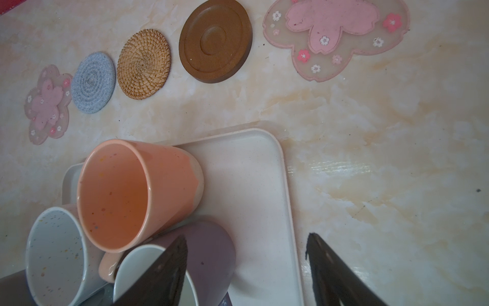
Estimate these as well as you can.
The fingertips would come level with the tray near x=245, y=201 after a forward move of 0.097 m.
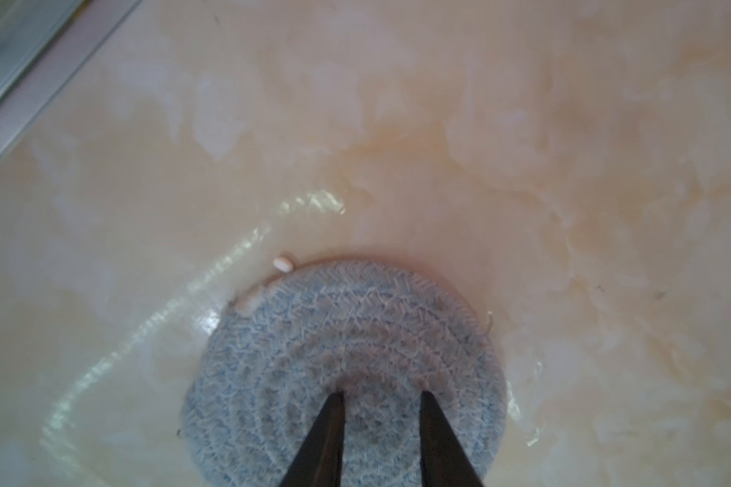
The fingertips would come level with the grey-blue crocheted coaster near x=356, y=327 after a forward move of 0.009 m.
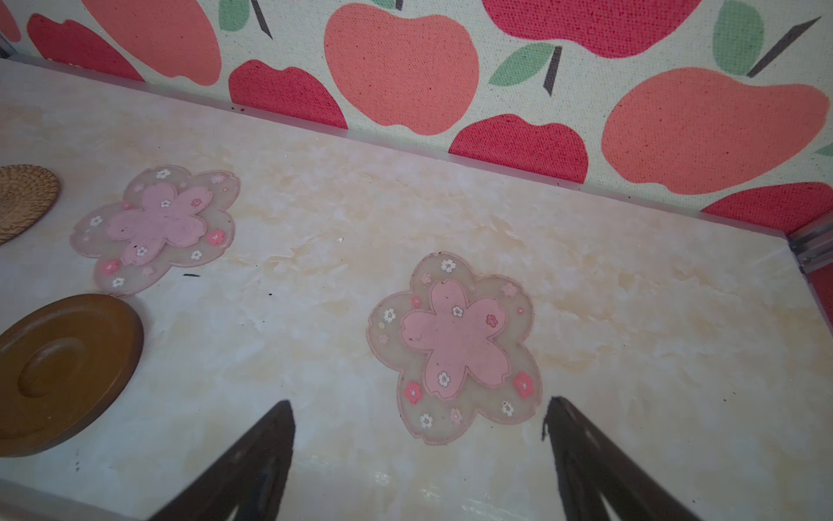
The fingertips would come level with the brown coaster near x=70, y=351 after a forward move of 0.107 m.
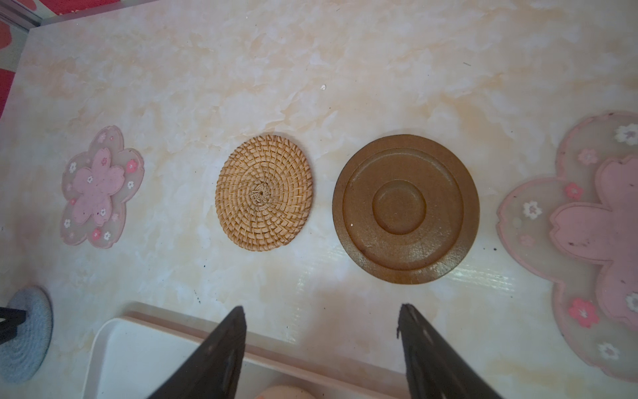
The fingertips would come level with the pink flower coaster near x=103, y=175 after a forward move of 0.212 m.
